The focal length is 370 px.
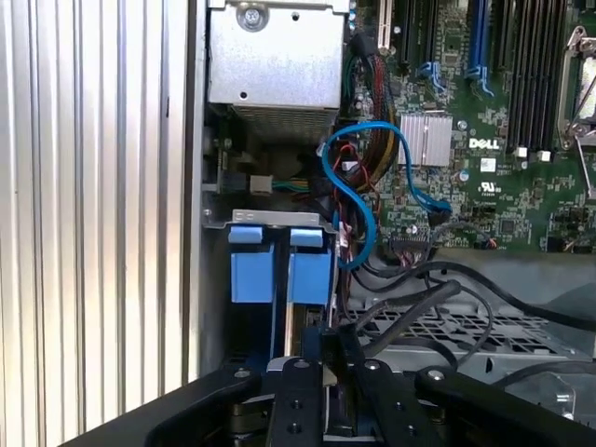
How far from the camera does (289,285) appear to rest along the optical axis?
19.0 centimetres

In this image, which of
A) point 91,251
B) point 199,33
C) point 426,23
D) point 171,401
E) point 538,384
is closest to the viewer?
point 171,401

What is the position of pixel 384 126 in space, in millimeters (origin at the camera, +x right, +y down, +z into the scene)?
(50, -59, 212)

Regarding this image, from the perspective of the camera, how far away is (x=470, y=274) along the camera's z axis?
1.129 feet

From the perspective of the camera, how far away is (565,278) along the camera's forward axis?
347 mm

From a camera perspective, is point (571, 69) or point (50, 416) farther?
point (50, 416)

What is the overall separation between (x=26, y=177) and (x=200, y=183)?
0.251 metres

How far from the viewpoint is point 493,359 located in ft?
0.838

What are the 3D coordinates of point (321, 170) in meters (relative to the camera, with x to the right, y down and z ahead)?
(0.018, -0.043, 0.279)

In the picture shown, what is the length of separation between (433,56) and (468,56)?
35mm

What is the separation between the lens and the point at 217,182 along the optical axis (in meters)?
0.202

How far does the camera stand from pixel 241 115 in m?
0.194

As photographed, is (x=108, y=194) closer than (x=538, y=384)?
No

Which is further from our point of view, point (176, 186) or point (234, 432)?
point (176, 186)

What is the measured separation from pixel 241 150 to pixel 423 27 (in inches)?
8.36

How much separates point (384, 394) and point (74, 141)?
0.343 metres

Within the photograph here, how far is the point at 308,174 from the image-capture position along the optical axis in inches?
11.08

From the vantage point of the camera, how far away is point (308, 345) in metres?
0.132

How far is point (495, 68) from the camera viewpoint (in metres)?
0.312

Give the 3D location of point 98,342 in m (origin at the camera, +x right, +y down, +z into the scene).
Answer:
(-0.183, 0.105, 0.336)

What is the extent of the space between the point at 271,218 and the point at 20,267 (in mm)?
282

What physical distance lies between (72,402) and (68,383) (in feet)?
0.062

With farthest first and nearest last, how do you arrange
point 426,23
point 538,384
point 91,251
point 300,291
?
point 91,251, point 426,23, point 538,384, point 300,291
